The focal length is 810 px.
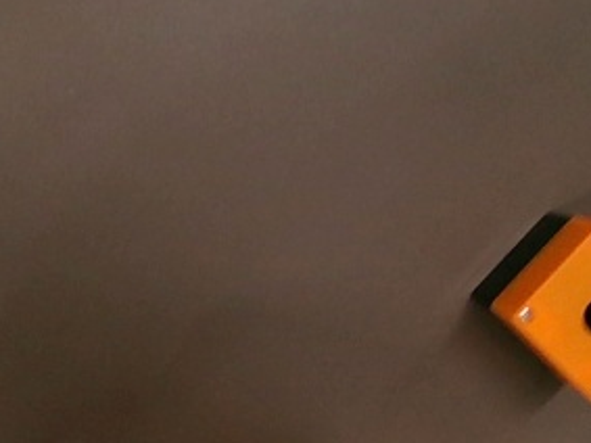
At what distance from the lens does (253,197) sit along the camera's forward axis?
464 millimetres

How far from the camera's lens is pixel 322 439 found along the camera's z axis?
0.485 m

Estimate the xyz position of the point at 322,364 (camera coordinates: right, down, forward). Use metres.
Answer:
(0.016, 0.086, 0.481)

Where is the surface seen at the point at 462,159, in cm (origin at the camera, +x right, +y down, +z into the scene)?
(9.8, -3.5, 48.1)

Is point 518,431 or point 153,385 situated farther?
point 518,431

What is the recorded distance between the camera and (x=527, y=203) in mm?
490

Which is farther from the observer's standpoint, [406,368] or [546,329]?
[406,368]

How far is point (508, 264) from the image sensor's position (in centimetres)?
48.7

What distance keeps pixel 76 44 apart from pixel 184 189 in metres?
0.094

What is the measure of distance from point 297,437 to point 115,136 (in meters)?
0.206

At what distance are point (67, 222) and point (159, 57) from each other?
0.103 m

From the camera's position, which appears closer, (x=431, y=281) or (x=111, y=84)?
(x=111, y=84)

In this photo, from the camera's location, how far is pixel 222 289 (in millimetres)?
467

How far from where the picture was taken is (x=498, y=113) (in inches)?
18.97

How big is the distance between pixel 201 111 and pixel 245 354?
141mm

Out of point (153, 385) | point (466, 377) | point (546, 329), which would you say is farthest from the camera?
point (466, 377)

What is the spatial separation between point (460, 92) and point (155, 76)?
17.3 centimetres

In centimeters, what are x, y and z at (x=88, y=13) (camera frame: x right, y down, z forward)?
(-10.9, -10.8, 44.1)

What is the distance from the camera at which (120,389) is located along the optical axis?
1.518 ft

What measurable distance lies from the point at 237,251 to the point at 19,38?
0.161 metres

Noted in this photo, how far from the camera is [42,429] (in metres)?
0.458

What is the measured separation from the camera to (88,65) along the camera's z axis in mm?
443

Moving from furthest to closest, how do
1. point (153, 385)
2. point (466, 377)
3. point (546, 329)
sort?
point (466, 377) > point (153, 385) > point (546, 329)
